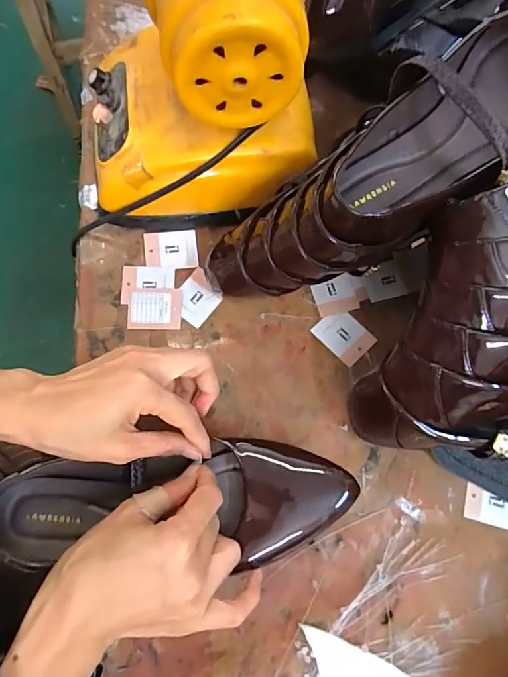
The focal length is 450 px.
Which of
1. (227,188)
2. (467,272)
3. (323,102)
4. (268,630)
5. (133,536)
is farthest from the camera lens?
(323,102)

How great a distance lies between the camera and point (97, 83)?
41.6 centimetres

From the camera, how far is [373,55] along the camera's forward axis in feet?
1.501

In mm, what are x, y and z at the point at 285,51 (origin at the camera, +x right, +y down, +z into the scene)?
(22, -196, 309)

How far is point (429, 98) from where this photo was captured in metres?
0.320

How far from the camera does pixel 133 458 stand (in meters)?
0.303

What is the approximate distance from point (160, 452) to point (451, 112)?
313 millimetres

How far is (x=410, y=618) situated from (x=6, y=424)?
0.328 m

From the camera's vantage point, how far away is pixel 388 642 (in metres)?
0.342

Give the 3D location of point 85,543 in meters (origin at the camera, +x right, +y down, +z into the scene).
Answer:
(-0.100, 0.123, 0.271)

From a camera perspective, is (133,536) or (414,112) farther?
(414,112)

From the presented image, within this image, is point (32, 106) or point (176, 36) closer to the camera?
point (176, 36)

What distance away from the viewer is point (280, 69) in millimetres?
323

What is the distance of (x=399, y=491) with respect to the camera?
38.3 cm

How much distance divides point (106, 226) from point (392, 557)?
0.390 metres

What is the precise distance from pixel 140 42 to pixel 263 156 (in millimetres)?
166

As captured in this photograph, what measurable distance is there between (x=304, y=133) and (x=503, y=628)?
43.3 cm

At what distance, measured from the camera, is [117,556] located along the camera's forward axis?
0.259m

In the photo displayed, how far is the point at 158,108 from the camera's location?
39.8 cm

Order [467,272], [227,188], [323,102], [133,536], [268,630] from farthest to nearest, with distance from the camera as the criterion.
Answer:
[323,102], [227,188], [268,630], [467,272], [133,536]

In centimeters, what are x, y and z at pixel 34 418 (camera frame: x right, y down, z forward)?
(-13.8, 5.0, 28.4)

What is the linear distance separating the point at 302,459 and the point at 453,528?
0.149 m

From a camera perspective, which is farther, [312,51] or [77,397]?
[312,51]
